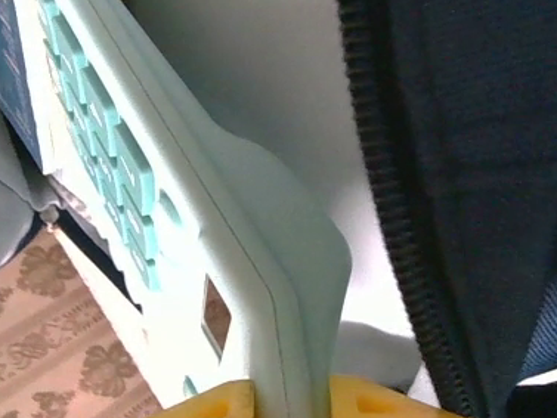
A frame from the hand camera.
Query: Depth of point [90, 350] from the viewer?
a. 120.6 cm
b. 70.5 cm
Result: b.
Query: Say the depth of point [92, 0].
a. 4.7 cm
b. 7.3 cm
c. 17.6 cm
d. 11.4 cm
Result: d.
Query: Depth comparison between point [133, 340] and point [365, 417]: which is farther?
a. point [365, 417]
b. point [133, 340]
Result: b.
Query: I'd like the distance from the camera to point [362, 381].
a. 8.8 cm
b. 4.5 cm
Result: a.
